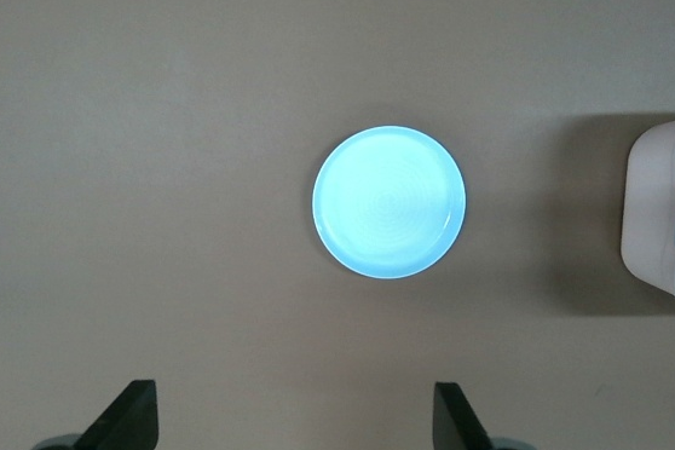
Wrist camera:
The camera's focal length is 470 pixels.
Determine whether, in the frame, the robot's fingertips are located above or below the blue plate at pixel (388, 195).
In the frame, the robot's fingertips are below the blue plate at pixel (388, 195).
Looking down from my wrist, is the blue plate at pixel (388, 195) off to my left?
No.
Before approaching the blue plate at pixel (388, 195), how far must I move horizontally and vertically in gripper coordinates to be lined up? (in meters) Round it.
Shift 0.09m to the right and 0.07m up.
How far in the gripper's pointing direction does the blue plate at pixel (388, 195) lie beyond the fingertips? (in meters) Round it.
0.42m ahead.
